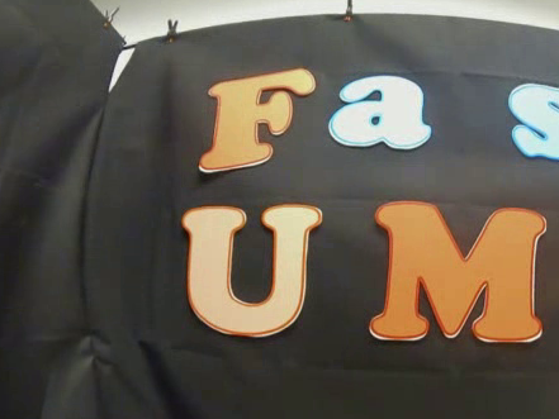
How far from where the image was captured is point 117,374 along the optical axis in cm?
82.2

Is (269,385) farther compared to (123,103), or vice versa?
(123,103)

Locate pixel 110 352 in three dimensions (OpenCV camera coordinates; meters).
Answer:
(-0.411, 0.345, 0.834)

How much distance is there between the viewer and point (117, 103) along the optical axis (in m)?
1.031

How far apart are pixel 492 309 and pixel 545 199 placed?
11.04 inches

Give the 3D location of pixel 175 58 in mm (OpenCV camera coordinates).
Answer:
(-318, -493, 1070)

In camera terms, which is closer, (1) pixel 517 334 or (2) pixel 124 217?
(1) pixel 517 334

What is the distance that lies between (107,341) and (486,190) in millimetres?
908

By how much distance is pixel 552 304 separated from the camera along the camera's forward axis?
2.044 ft

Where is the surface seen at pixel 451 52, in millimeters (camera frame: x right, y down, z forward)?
(378, -449, 850)

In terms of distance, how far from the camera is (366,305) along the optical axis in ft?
2.439

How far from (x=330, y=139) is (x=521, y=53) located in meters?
0.535

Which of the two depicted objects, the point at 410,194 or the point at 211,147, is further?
the point at 211,147

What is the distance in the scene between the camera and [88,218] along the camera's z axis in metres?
0.913

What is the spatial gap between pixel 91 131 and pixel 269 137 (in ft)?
1.636

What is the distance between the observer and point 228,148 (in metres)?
0.926

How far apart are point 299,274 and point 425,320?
26.9 centimetres

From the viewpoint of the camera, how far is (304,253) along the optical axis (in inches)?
31.48

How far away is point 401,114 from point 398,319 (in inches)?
19.47

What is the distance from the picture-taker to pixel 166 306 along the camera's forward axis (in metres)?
0.879

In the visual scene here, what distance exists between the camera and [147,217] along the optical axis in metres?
0.962
